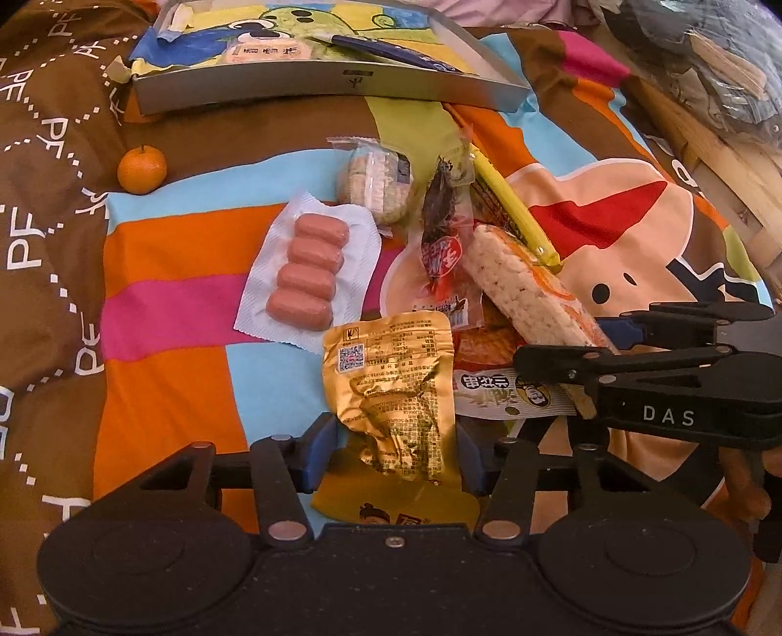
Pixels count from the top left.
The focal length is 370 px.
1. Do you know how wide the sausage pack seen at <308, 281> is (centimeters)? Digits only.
6.2
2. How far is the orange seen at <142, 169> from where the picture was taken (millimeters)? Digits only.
173
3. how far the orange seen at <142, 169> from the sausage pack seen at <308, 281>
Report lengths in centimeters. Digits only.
13.9
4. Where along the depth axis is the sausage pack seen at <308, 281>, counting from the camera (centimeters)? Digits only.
18.4
